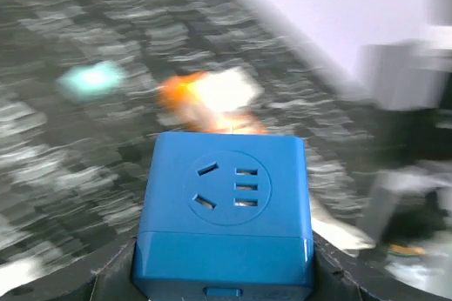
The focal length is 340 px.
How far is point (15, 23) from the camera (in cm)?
52.3
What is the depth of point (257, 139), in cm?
13.0
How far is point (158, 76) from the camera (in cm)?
58.6
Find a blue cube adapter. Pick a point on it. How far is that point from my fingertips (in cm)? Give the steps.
Where the fingertips would meet: at (226, 231), depth ≈ 14.9 cm
Blue cube adapter: at (223, 228), depth ≈ 11.2 cm
Ahead = object depth − fingertip depth = 11.2 − 14.9 = -3.7 cm
Right of the fingertips ≈ -0.1 cm
Down from the fingertips ≈ -0.6 cm
Straight-line distance = √(ahead² + right² + down²) = √((-3.7)² + (-0.1)² + (-0.6)²) = 3.7 cm
